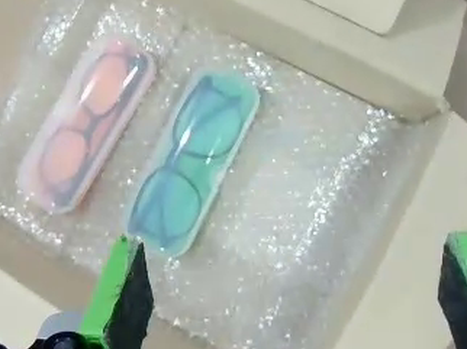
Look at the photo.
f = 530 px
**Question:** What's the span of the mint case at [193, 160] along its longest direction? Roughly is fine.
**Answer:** 6 inches

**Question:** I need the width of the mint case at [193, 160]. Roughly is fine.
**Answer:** 2 inches

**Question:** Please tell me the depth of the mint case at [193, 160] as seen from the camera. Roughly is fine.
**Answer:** 16 inches

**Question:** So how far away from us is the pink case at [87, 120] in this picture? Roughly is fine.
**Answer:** 18 inches

